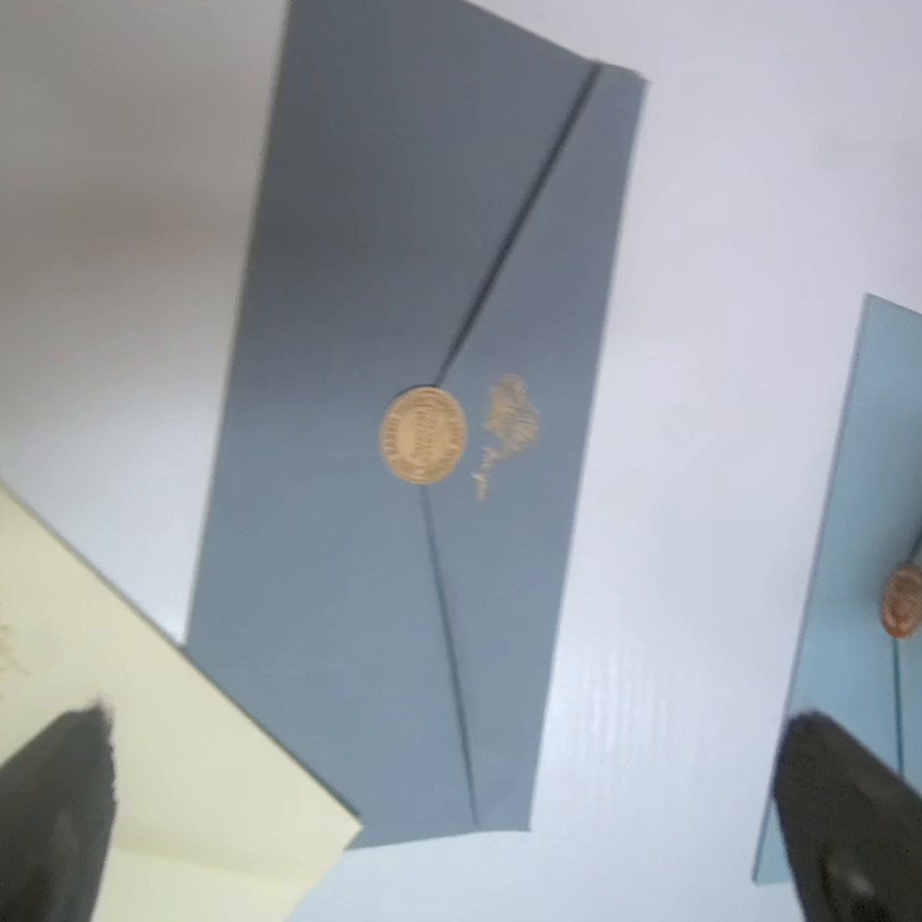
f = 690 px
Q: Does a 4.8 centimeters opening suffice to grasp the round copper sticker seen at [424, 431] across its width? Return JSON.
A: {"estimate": true}
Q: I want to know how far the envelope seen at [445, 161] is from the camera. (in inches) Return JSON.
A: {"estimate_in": 7.4}
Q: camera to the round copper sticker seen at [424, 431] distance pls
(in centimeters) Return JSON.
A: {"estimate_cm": 19.2}
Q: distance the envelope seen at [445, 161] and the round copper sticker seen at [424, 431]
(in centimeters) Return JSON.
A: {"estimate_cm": 7.0}
